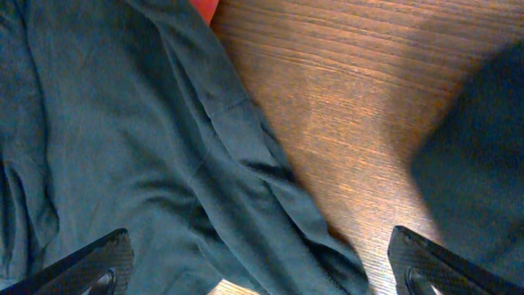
Operator: Is the cloth at (142, 152) on the left or right of the gripper as seen in the photo?
1) left
2) right
Robot: 1
Operator: how far till the fingertips are even with the cloth at (142, 152)
1) 15.1 cm
2) 9.9 cm
Robot: 2
